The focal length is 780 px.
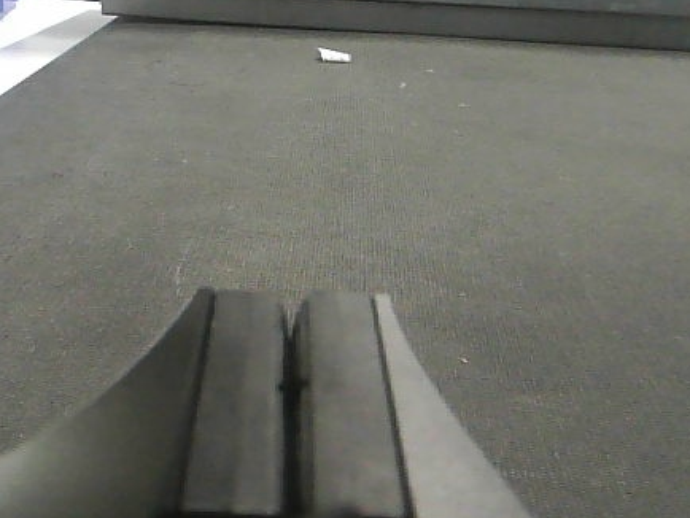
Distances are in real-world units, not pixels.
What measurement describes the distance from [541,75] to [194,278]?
539mm

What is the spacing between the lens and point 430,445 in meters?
0.085

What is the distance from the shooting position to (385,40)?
91.3cm

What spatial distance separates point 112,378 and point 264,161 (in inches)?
10.14

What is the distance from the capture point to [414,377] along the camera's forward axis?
0.323 feet

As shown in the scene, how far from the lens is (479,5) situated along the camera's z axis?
0.930m

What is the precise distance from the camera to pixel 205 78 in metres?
0.738

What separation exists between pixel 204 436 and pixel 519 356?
303 mm

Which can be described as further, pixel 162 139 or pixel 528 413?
pixel 162 139

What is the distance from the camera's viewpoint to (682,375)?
36.9 cm

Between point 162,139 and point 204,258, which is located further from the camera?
point 162,139

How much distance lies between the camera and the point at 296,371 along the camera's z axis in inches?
3.76

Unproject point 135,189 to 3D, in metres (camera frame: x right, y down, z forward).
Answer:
(-0.136, -0.045, 0.500)

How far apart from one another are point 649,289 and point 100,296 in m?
0.285

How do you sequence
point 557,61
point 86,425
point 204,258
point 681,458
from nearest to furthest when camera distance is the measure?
1. point 86,425
2. point 681,458
3. point 204,258
4. point 557,61

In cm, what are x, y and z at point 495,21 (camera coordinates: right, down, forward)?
(18.1, -28.6, 93.7)

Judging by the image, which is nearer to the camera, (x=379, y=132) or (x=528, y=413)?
(x=528, y=413)

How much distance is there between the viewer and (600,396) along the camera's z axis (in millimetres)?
350

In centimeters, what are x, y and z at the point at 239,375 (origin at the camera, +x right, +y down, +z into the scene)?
(-1.2, 1.3, 9.2)

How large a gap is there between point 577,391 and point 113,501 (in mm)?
310

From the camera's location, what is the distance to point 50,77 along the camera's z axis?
72.6cm

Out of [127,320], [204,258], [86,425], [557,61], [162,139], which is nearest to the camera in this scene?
[86,425]

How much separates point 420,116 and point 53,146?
12.08 inches
